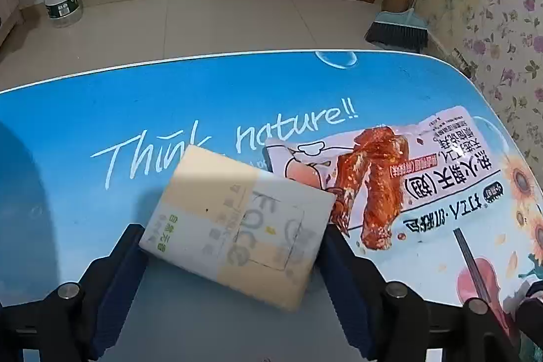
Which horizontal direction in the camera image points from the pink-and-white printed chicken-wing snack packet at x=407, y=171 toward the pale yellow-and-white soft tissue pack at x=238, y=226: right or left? left
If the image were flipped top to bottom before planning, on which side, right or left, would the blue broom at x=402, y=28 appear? right
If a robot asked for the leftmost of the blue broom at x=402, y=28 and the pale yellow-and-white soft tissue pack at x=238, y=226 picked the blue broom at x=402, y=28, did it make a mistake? yes
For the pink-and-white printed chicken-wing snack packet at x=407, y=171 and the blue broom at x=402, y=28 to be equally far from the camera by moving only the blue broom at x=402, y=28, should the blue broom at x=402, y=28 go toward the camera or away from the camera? toward the camera
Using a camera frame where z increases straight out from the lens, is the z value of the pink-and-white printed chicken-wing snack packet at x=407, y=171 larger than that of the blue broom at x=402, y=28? no
